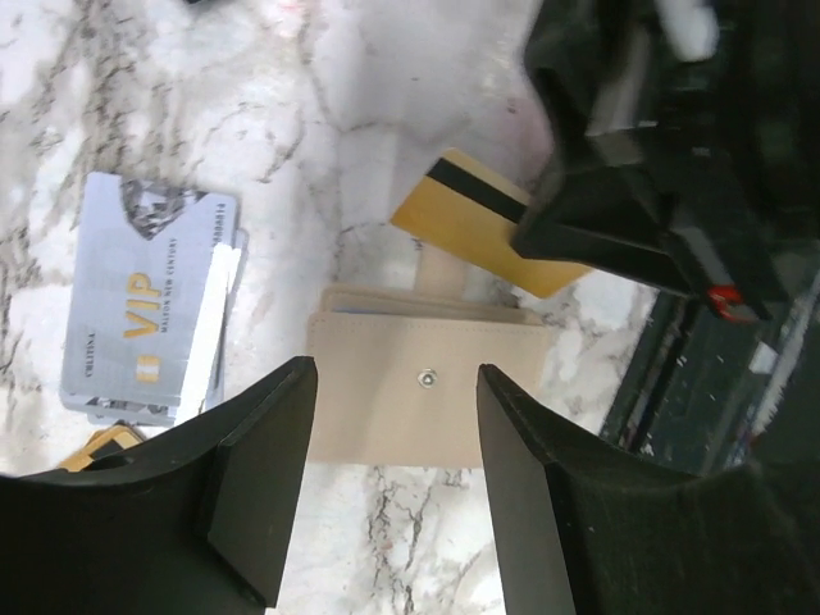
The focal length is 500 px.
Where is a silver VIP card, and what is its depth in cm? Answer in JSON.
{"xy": [149, 236], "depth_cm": 19.4}
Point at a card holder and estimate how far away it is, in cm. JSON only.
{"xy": [397, 374], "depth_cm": 21.0}
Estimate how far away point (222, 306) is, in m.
0.21
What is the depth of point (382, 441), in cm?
21.5
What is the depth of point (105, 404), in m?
0.20
